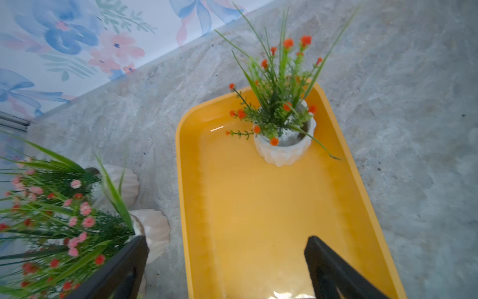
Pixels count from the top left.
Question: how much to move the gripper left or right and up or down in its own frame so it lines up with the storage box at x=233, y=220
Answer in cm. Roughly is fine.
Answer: Right 1cm and down 15cm.

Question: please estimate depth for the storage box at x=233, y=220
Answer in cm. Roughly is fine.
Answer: 30cm.

